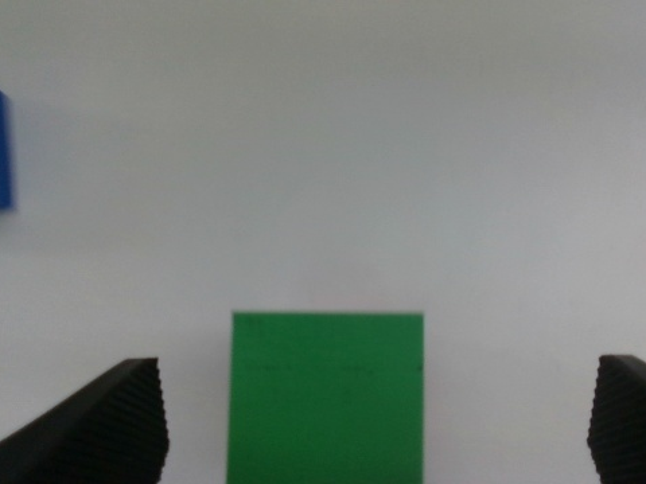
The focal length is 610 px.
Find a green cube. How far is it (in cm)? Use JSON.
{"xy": [325, 424], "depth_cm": 15.1}
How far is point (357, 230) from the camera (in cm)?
23.7
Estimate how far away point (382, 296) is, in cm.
23.3
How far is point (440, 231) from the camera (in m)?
0.237
